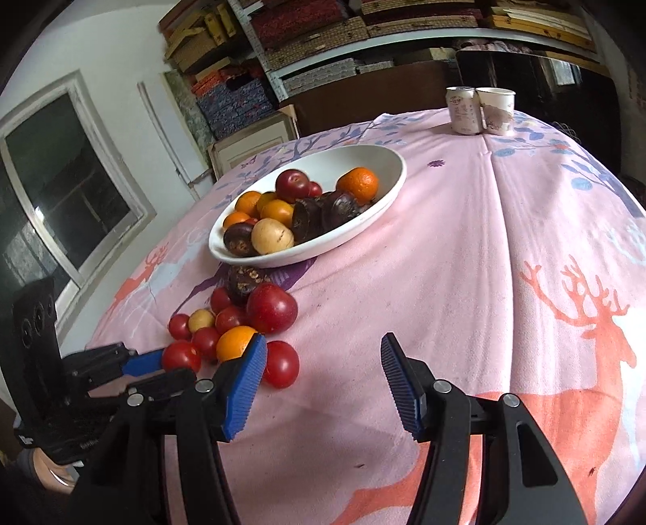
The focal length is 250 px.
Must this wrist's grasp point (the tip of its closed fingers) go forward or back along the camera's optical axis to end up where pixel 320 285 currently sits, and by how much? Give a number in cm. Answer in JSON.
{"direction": "forward", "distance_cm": 7.9}

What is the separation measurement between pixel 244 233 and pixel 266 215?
0.115 feet

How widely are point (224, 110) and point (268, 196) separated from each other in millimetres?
1505

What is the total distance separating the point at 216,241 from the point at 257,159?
1.615 ft

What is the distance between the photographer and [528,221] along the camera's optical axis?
0.540ft

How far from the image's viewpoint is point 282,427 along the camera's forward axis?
131mm

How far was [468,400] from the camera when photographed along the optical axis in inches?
2.53

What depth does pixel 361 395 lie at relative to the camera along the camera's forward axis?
131 mm

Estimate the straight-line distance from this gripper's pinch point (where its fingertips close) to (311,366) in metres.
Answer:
0.039

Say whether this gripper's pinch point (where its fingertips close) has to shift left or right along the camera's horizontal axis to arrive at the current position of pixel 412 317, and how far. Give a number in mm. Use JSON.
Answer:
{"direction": "right", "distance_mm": 57}

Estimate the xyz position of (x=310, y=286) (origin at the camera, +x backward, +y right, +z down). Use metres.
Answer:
(-0.211, -0.012, 0.009)

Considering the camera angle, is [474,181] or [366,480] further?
[474,181]

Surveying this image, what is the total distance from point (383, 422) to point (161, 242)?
0.549 meters

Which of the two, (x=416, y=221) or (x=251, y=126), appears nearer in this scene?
(x=416, y=221)

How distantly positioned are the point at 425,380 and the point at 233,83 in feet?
5.931

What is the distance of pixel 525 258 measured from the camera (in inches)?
5.69

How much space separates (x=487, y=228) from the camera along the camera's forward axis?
0.597 ft

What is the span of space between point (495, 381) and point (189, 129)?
1824 mm

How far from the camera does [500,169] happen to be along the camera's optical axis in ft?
0.771

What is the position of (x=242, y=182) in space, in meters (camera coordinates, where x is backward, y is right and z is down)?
(-0.544, -0.198, -0.222)

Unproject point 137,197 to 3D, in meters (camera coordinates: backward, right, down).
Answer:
(-1.088, -1.091, -0.454)

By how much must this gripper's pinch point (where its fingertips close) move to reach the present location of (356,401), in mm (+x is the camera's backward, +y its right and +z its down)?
(0, 17, 36)

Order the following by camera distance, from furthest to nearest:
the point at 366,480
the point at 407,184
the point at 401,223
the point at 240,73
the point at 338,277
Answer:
the point at 240,73 > the point at 407,184 > the point at 401,223 > the point at 338,277 > the point at 366,480

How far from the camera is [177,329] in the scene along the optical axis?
0.680 ft

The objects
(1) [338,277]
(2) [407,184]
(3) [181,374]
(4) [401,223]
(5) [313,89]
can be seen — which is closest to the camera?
(3) [181,374]

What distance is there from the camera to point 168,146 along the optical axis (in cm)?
115.5

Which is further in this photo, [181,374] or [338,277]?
[338,277]
